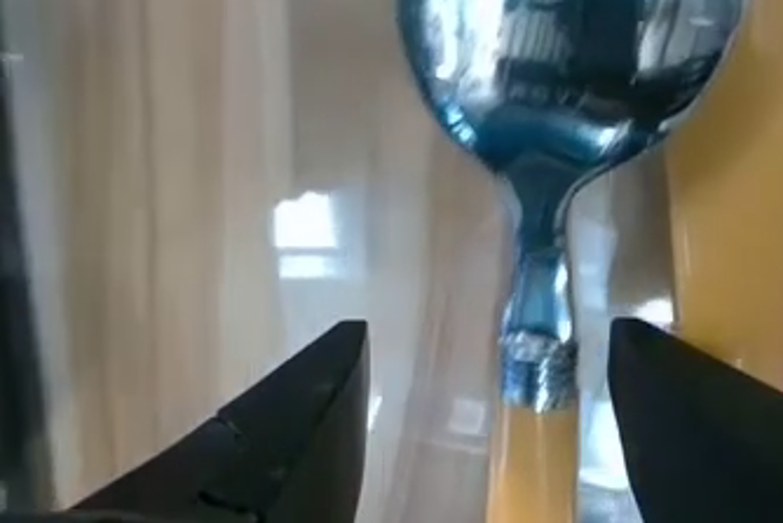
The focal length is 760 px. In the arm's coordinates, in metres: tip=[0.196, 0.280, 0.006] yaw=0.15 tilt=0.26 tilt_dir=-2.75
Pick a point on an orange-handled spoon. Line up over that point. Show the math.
Orange-handled spoon: at (575, 8)
Going straight down, the gripper lands at: (497, 356)
Error right in the picture ≈ 0.009 m
Error up in the picture ≈ 0.050 m
Picture right, in the arm's axes = (cos(yaw), sin(yaw)) = (cos(0.15), sin(0.15)) = (0.989, 0.149)
Picture up, in the arm's axes = (-sin(yaw), cos(yaw)) = (-0.149, 0.989)
Move = error right · picture right + error up · picture up = 0.009 · (0.989, 0.149) + 0.050 · (-0.149, 0.989) = (0.001, 0.051) m
Target = tip + move = (0.196, 0.280) + (0.001, 0.051) = (0.197, 0.331) m
Length of the move = √(0.001² + 0.051²) = 0.051 m
Lined up to begin with (within 0.02 m)? 0.051 ≥ 0.02, so no
